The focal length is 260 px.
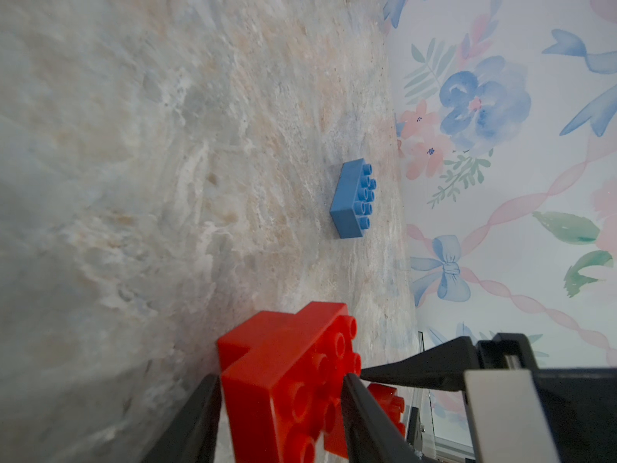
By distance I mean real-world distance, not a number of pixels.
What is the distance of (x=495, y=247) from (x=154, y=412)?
2.025 feet

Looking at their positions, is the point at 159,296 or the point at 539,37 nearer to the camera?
the point at 159,296

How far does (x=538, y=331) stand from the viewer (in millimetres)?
547

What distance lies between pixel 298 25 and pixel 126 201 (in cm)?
17.9

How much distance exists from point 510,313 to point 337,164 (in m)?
0.54

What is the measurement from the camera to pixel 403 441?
0.07 metres

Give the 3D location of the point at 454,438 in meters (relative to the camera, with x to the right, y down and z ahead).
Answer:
(0.353, 0.474, 0.665)

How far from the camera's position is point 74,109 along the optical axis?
6.4 cm

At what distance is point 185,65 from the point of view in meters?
0.10

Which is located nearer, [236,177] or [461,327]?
[236,177]

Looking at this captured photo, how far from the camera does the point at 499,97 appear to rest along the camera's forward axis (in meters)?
0.50

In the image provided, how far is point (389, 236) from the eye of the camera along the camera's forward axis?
0.41m

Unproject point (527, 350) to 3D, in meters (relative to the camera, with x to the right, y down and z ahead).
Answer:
(0.128, 0.066, 0.166)

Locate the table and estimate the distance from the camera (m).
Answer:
(77,160), 0.064 m

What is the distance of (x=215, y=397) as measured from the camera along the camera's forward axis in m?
0.08

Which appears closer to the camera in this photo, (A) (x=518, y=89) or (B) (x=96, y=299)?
(B) (x=96, y=299)

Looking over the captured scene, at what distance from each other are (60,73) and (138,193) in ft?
0.11

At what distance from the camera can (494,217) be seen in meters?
0.53
